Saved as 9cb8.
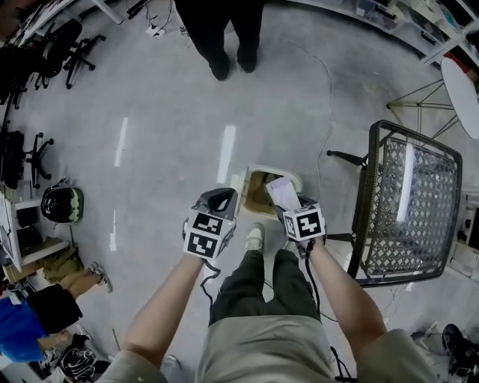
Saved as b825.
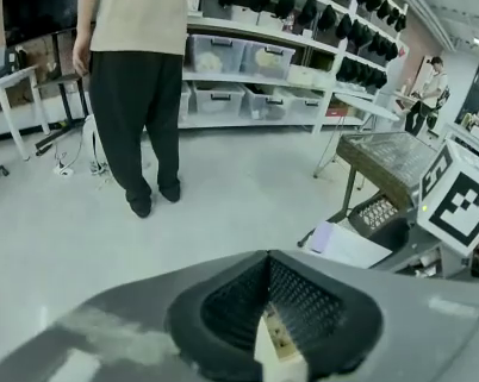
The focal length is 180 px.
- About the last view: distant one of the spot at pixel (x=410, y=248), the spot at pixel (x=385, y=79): The spot at pixel (x=385, y=79)
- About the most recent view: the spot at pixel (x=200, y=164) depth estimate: 1341 mm
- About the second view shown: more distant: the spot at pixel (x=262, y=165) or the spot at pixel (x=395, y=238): The spot at pixel (x=262, y=165)
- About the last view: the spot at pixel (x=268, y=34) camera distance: 1085 mm
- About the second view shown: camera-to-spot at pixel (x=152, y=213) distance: 1004 mm
